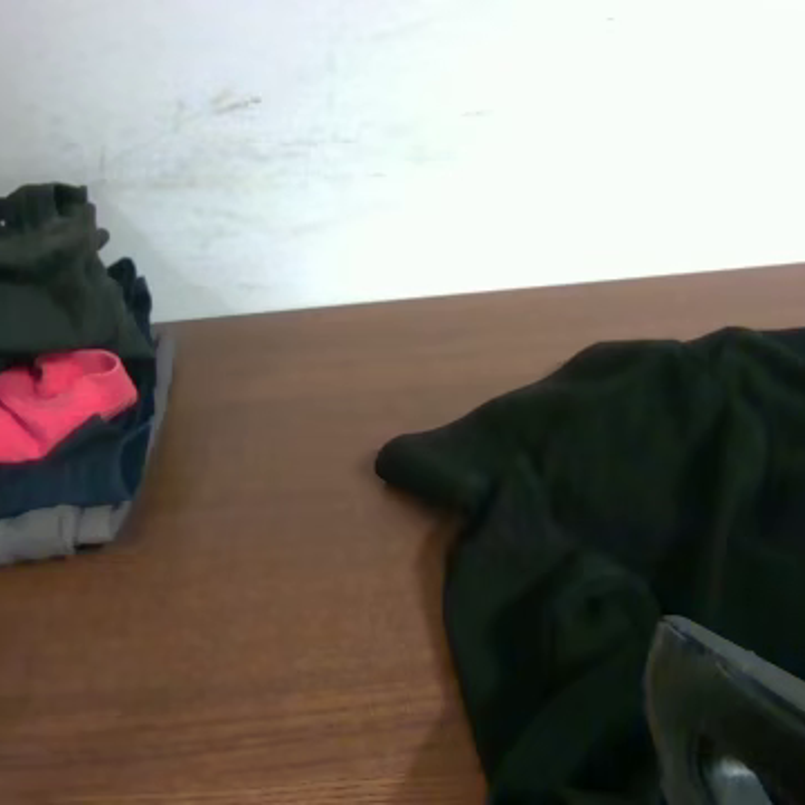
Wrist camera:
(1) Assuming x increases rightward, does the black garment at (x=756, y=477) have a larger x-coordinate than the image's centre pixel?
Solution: yes
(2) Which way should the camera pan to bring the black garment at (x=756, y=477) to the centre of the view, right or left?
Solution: right
